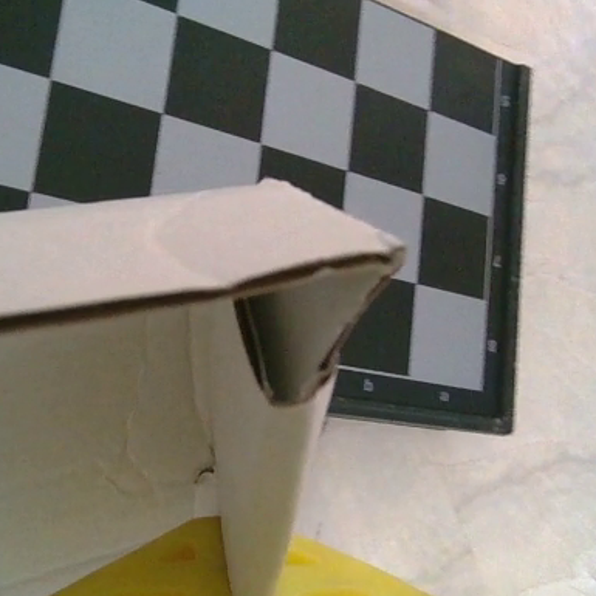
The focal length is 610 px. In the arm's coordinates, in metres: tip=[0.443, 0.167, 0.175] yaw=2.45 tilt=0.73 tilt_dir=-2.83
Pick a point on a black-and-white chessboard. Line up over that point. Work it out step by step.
Black-and-white chessboard: at (129, 81)
Where the gripper would land: (86, 484)
Error right in the image ≈ 0.011 m
Error up in the image ≈ 0.139 m
Image right, in the arm's axes = (cos(yaw), sin(yaw)) = (cos(2.45), sin(2.45)) = (-0.770, 0.638)
Image up, in the arm's axes = (-sin(yaw), cos(yaw)) = (-0.638, -0.770)
Move = error right × image right + error up × image up = 0.011 × (-0.770, 0.638) + 0.139 × (-0.638, -0.770) = (-0.097, -0.100) m
Target = tip + move = (0.443, 0.167) + (-0.097, -0.100) = (0.346, 0.067) m
Distance to move = √((-0.097)² + (-0.100)²) = 0.139 m
Lined up before moving (within 0.02 m)? 0.139 ≥ 0.02, so no
